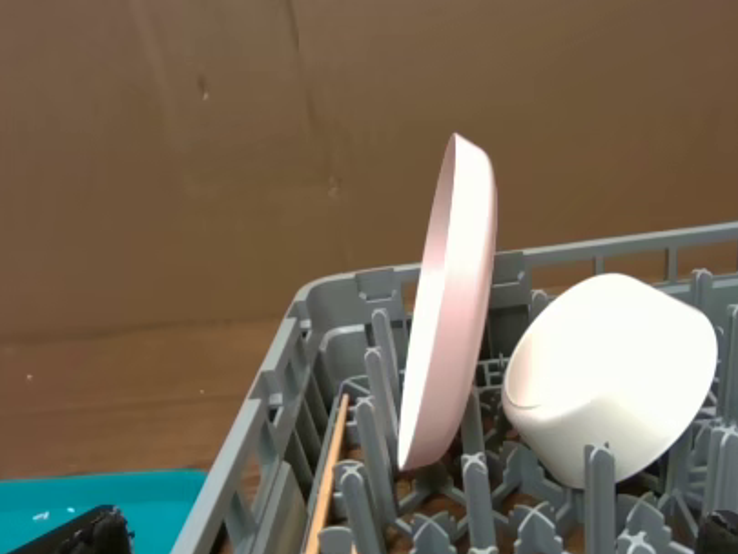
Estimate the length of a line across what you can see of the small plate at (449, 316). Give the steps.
Physical span ≈ 15.0 cm
Edge pixels: (426, 463), (476, 146)
Apparent span = √((476 − 426)² + (463 − 146)²) = 321 px
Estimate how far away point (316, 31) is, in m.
0.532
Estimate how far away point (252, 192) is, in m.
0.602
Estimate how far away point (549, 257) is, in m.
0.419
